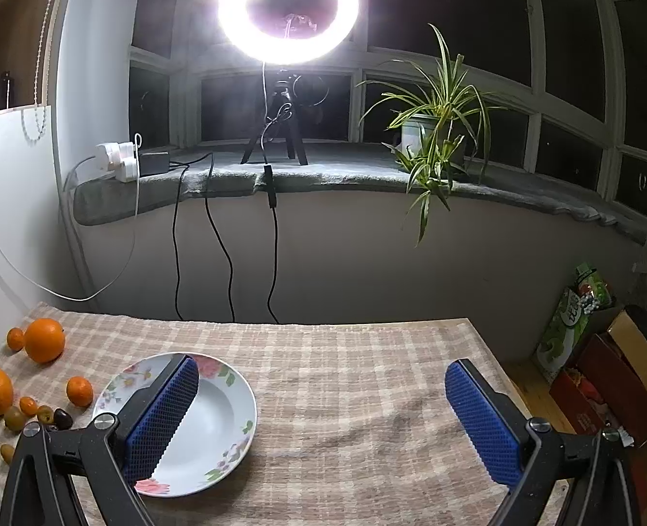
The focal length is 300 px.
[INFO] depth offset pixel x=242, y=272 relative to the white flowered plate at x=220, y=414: 263 mm
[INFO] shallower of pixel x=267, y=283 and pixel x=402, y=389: pixel x=402, y=389
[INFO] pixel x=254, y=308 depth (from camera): 558 mm
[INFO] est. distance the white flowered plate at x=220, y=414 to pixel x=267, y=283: 296 mm
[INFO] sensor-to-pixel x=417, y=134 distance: 492 mm
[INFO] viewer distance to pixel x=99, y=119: 528 mm
